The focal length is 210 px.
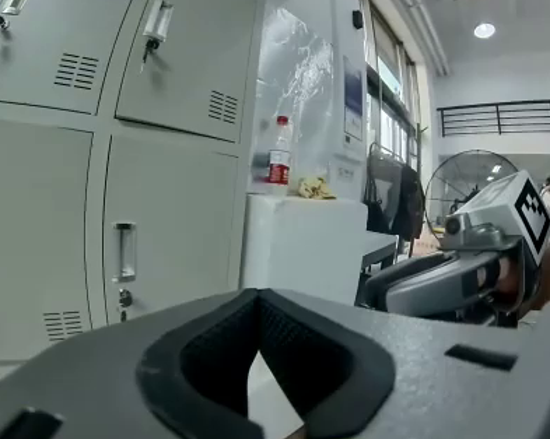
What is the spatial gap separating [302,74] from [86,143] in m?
0.700

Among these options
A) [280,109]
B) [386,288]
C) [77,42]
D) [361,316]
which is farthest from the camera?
[280,109]

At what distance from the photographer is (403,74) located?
11.858ft

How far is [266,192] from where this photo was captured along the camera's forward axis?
1.898 feet

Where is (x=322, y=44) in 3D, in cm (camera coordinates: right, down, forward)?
(21.7, -72.2, 69.7)

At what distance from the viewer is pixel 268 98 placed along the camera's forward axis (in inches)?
22.36

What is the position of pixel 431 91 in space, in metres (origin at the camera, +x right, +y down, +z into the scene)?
(4.267, -3.207, 4.339)

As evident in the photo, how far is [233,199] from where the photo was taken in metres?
0.460

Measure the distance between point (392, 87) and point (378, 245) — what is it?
10.816ft

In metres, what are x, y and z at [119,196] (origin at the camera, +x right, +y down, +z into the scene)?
(-0.265, -0.033, 0.306)

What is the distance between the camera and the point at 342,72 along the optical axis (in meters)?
1.409

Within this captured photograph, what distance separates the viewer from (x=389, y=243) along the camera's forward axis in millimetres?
1277

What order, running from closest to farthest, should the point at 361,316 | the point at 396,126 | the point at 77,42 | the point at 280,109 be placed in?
the point at 361,316 → the point at 77,42 → the point at 280,109 → the point at 396,126

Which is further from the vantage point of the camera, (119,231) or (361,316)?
(119,231)

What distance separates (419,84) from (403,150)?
2.434m

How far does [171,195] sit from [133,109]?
0.171 m

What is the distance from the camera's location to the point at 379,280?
0.565ft

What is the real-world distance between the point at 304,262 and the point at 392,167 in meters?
1.624

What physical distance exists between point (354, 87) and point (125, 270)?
6.462 feet

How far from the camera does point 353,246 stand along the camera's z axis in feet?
2.463

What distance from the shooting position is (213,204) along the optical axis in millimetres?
430

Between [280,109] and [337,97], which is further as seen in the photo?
[337,97]

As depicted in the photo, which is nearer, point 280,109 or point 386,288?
point 386,288
